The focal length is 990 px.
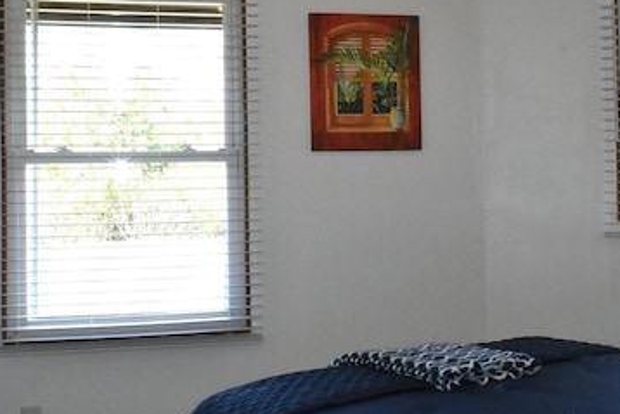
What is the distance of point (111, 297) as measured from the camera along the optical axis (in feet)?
12.3

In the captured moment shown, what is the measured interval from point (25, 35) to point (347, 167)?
131 centimetres

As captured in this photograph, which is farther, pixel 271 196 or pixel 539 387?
pixel 271 196

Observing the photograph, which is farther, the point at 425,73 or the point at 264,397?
the point at 425,73

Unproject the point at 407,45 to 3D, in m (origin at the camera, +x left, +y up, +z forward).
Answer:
(-0.39, 0.65, 3.96)

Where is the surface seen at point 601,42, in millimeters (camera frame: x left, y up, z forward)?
(-1167, 657, 3910)

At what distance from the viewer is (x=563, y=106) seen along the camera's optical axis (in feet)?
13.0

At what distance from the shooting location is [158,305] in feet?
12.4

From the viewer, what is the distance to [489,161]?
4.07 m

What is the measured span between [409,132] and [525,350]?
4.44 feet

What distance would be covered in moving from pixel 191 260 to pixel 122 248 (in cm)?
26

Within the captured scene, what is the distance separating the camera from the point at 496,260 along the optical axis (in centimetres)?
408

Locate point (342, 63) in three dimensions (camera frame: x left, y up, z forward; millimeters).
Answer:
(-127, 569, 3907)

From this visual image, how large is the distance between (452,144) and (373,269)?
61 centimetres

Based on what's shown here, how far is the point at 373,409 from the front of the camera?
229cm

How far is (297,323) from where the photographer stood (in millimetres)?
3888

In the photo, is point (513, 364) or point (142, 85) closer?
point (513, 364)

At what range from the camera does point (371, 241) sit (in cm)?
396

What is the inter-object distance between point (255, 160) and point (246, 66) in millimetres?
363

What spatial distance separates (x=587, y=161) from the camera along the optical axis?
3.95 metres

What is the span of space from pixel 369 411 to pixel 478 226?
6.29 ft
